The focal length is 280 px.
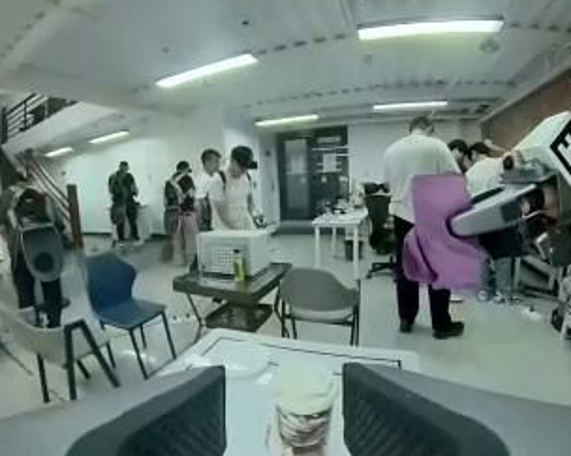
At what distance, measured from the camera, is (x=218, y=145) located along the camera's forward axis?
20.313 ft

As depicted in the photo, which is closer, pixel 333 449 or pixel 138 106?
pixel 333 449

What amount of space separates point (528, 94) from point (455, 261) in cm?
629.3

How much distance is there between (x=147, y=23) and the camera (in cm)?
289.9

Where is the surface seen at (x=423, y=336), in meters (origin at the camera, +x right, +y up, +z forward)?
(1.431, -1.127, 2.644)

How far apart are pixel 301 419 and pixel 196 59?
5.021 meters

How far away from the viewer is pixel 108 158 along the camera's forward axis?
660.8 cm

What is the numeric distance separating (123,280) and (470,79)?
268.53 inches

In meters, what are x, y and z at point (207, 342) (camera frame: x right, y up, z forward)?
(-0.262, -0.384, 0.889)

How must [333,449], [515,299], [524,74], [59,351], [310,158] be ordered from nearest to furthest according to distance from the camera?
[333,449], [59,351], [515,299], [524,74], [310,158]

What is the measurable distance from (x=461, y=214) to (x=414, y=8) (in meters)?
3.945

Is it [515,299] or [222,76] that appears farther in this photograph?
[222,76]

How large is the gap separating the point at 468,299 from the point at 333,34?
13.531 ft

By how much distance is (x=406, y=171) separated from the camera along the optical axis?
224.9cm

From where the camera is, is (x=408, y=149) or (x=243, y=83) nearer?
(x=408, y=149)

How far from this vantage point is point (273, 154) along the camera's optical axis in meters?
7.213

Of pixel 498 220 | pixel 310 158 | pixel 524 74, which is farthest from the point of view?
pixel 310 158

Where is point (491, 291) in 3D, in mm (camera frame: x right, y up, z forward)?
(2763, -848, 3257)

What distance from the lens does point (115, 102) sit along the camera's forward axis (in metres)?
4.747

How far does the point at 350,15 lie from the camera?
3.098 m

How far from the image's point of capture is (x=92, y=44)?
305.1 cm

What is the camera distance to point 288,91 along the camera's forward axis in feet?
19.630

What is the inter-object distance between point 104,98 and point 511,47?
6995mm
